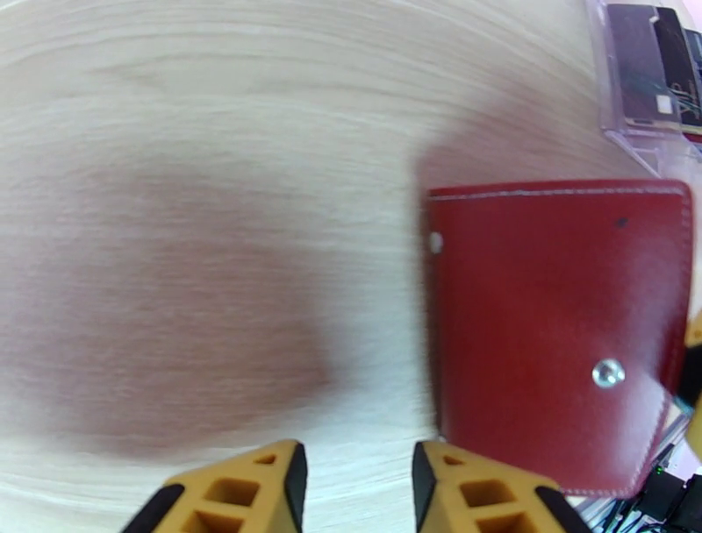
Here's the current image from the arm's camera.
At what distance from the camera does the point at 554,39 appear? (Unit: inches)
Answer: Roughly 5.0 in.
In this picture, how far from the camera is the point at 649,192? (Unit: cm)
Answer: Roughly 6.3 cm.
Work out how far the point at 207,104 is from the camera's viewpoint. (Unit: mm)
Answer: Roughly 86 mm.
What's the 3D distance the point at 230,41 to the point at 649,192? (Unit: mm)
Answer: Roughly 117 mm.
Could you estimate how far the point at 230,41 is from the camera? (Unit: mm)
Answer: Roughly 84 mm.
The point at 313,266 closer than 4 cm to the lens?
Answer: No.
